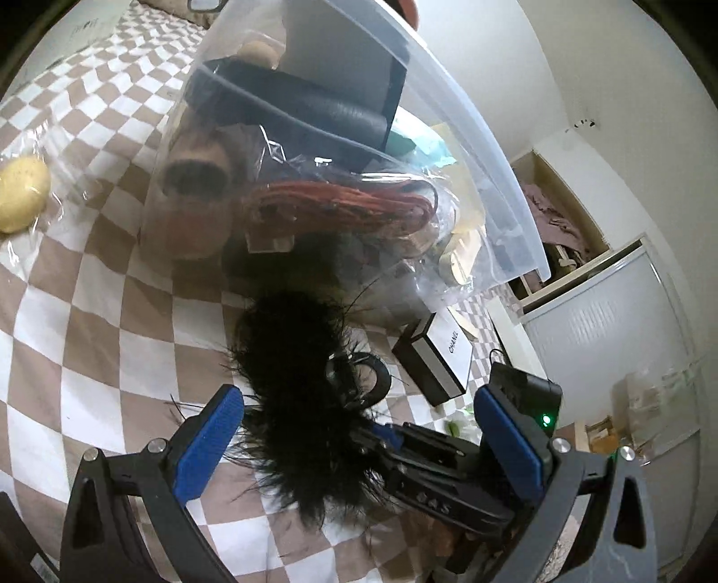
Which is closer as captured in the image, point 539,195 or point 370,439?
point 370,439

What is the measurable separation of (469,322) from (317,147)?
1.711ft

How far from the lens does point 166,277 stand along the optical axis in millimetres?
154

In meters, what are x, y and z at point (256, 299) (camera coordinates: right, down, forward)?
(-0.076, -0.006, 0.202)

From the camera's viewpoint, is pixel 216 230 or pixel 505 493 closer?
pixel 505 493

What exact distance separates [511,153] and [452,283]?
5.358ft

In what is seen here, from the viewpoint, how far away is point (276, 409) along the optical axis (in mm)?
164

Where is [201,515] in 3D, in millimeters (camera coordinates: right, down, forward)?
(-84, 115, 101)

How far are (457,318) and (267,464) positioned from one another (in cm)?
43.5

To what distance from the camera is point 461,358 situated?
0.32 m

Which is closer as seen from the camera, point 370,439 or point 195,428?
point 195,428

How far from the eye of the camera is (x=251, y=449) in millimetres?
146

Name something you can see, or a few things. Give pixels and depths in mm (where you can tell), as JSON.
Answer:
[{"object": "black-and-white Chanel box", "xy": [440, 359], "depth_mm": 288}, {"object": "wardrobe", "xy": [606, 323]}, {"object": "clear plastic container", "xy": [467, 148]}]

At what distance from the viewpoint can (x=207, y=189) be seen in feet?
0.38

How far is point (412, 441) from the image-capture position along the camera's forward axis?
18.6cm

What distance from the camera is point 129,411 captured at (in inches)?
4.02

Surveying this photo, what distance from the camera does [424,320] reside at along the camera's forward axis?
318mm

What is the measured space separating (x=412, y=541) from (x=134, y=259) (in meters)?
0.32
